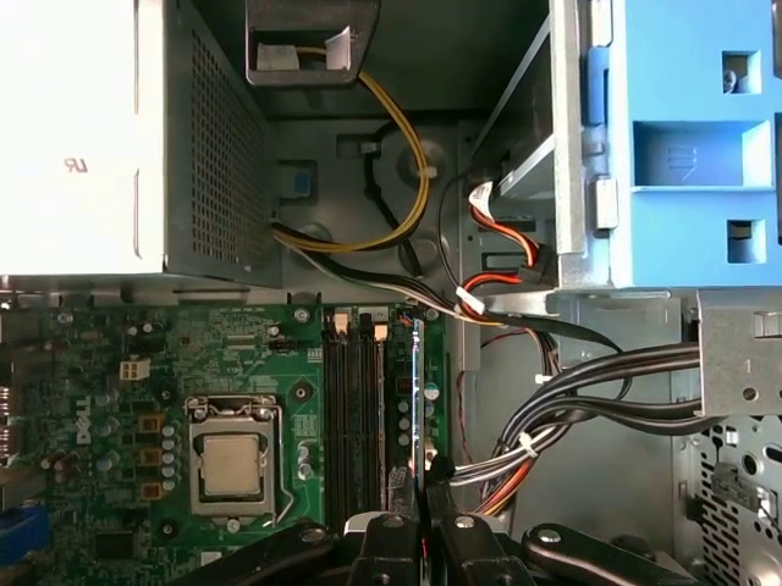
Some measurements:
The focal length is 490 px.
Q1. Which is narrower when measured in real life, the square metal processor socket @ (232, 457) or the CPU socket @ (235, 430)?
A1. The square metal processor socket.

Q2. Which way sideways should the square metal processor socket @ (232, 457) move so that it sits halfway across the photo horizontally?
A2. Right.

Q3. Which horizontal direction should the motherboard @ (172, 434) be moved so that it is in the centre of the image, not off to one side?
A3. Right.

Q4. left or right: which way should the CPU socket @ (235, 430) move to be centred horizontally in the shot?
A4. Right.

